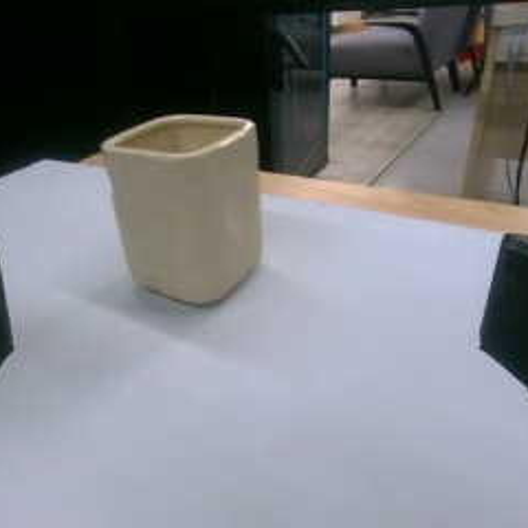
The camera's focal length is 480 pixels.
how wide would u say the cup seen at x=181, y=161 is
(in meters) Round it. 0.10 meters
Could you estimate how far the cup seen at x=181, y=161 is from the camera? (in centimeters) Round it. 27 centimeters
